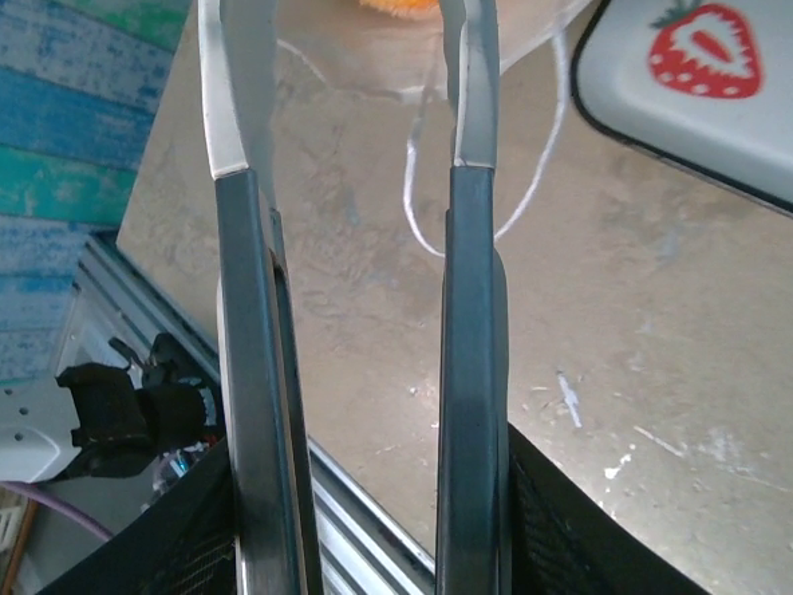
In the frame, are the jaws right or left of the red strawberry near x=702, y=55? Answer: Left.
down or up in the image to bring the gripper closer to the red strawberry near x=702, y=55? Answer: Up.
